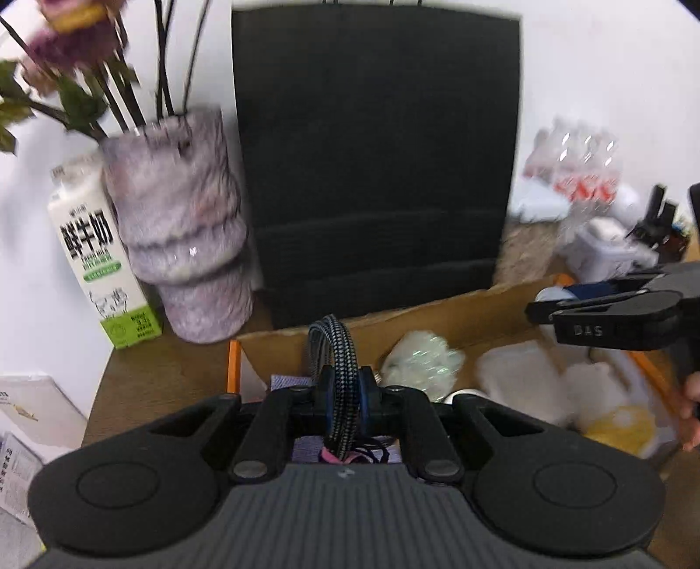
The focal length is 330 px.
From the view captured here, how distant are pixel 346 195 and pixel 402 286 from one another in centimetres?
11.8

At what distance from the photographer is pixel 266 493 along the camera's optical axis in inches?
2.00

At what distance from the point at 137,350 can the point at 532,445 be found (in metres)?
0.409

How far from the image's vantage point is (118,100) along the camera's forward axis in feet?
0.592

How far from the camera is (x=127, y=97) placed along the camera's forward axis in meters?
0.174

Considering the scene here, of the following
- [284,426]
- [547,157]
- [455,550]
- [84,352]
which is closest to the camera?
[455,550]

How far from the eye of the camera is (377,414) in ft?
0.301

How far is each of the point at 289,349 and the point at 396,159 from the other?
18.5cm

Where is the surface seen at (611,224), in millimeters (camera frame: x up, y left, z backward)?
(103, -402, -368)

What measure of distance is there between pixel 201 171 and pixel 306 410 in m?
0.231

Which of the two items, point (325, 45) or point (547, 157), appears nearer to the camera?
point (325, 45)

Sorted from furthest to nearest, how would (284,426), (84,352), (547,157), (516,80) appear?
1. (84,352)
2. (547,157)
3. (516,80)
4. (284,426)

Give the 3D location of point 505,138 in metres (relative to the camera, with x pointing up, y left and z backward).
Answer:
(0.144, -0.148, -0.255)

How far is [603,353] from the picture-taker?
238mm

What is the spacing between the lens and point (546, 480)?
0.158 ft

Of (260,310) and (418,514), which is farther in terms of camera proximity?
(260,310)

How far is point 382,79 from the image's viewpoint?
22.2cm

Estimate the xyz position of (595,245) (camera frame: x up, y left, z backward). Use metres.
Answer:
(0.068, -0.358, -0.368)

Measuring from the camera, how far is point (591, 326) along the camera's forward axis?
0.480ft

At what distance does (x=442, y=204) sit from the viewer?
11.64 inches

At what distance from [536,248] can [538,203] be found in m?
0.062

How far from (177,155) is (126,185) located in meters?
0.053

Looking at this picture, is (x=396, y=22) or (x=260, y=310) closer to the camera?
(x=396, y=22)
